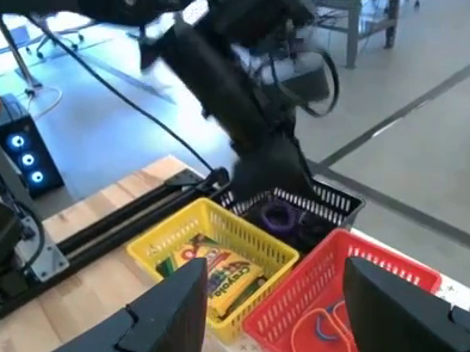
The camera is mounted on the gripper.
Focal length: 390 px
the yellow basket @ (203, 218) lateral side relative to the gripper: left
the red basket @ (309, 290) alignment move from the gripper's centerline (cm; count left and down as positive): (-5, 15)
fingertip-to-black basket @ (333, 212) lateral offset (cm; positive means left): -9
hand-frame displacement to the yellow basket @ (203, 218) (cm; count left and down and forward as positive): (7, 12, 34)
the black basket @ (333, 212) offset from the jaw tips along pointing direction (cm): 35
